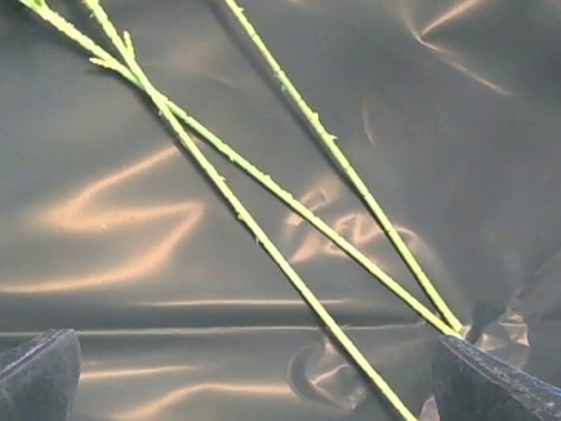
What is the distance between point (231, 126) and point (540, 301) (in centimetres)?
27.0

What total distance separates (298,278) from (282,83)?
12.7cm

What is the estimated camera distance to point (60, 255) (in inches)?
13.45

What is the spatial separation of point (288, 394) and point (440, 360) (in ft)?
0.825

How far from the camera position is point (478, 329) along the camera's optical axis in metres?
0.435

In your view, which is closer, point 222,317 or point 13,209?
point 13,209

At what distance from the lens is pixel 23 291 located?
0.331 meters

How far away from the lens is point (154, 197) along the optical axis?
36.6 centimetres

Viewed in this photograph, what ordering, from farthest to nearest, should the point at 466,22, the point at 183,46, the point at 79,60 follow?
the point at 466,22
the point at 183,46
the point at 79,60

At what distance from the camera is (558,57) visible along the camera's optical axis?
49.5cm

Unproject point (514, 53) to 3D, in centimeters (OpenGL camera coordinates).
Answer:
(17.9, 12.0, -48.1)

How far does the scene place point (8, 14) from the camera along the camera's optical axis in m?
0.352

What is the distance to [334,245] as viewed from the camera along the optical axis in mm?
403

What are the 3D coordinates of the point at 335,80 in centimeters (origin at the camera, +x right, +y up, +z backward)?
(3.7, 8.7, -42.1)

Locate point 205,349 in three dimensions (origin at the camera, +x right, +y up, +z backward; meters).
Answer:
(-0.046, -0.086, -0.364)

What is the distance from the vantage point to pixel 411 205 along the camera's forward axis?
42.9cm

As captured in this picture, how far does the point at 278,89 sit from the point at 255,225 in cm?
9.1

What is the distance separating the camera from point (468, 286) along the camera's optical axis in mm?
437

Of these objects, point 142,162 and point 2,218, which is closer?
point 2,218

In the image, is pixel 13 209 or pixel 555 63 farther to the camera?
pixel 555 63

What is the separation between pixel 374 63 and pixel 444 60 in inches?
2.34

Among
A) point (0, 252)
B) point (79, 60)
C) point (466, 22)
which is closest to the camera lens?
point (0, 252)

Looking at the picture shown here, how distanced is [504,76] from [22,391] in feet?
1.467
